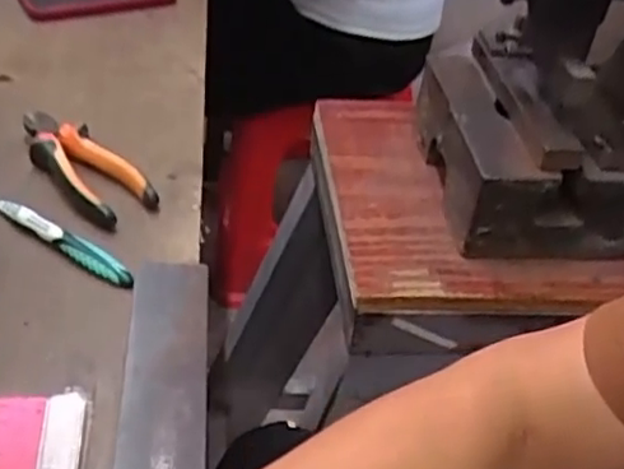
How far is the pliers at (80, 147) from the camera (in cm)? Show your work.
Edge pixels: (24, 114), (157, 209)
True size across the line of sight ≈ 12.8 cm
Size in pixels = √((157 - 24)² + (209 - 114)²) = 163 px
Focal length ≈ 790 px
Distance from the camera = focal length × true size / size in pixels = 790 × 12.8 / 163 = 62.0 cm
